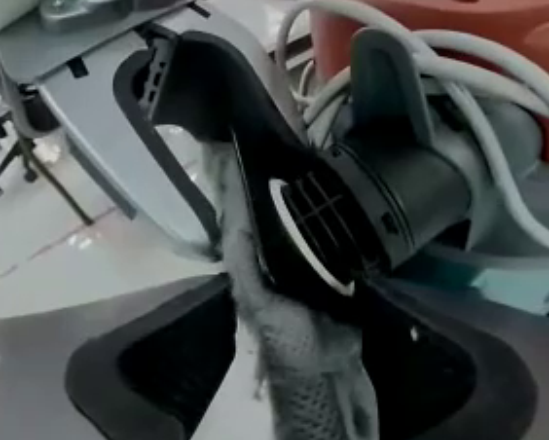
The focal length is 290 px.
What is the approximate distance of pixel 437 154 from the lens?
0.331 feet

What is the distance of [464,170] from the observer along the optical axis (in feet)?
0.327

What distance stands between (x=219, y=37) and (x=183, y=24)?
19 millimetres

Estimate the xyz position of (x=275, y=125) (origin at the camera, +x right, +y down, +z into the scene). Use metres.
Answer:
(0.000, -0.043, 0.130)

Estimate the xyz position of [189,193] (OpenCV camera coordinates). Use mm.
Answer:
(-32, -9, 110)

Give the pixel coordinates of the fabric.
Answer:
(314, 419)

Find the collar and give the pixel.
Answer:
(333,205)

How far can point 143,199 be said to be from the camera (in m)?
0.101

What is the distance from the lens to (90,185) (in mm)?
1005

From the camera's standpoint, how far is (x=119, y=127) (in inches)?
3.96

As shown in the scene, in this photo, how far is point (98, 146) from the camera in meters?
0.096

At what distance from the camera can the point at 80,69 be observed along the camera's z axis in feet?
0.322

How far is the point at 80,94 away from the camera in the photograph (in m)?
0.095

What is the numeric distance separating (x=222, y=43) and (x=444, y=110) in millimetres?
109
